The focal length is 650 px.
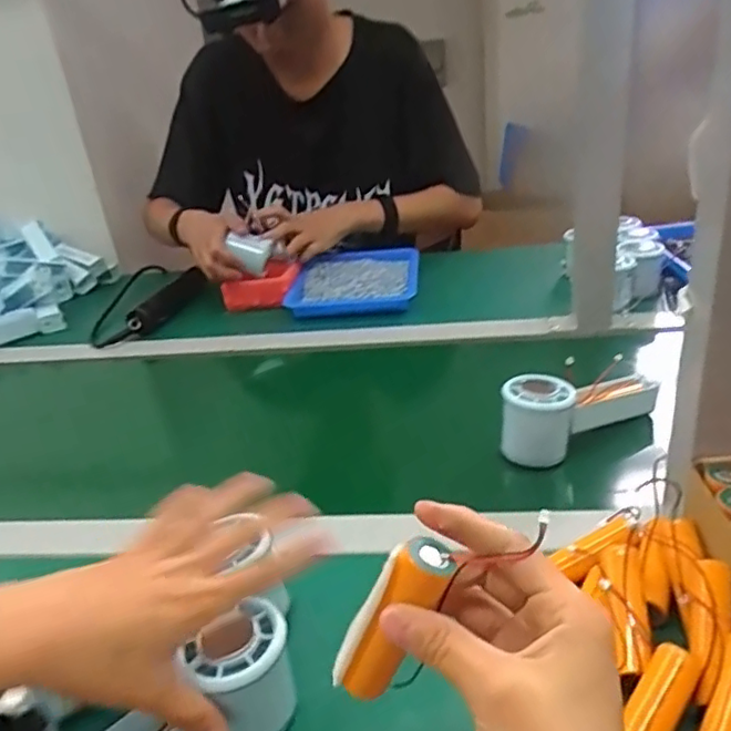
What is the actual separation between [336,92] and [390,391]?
580 millimetres

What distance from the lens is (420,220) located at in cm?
108.0

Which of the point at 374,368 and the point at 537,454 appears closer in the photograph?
the point at 537,454

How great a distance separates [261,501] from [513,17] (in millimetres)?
2628

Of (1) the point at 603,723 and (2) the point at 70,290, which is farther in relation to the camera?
(2) the point at 70,290

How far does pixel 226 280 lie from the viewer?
2.906 ft

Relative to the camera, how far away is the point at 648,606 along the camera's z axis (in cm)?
37.3

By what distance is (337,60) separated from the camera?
3.498ft

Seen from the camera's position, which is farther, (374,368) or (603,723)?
(374,368)

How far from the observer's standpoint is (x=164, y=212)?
1090 mm

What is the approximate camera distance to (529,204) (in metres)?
2.097

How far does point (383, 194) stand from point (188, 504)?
2.662ft

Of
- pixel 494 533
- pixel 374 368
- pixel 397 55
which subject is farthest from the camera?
pixel 374 368

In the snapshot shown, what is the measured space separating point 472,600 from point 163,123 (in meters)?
1.101

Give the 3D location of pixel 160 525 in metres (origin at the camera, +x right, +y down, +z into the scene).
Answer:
(-0.110, 0.086, 0.348)

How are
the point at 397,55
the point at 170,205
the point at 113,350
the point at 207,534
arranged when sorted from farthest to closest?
the point at 170,205, the point at 397,55, the point at 113,350, the point at 207,534

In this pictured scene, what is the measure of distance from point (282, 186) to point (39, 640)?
0.909 metres

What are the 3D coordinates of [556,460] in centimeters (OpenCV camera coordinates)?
(15.6, 7.7, 53.0)

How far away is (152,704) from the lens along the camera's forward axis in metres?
0.292

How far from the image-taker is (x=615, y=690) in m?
0.219

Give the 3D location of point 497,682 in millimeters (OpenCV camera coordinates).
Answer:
(45, 107, 220)

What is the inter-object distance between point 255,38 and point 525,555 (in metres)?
0.837

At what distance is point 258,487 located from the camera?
37.4 centimetres
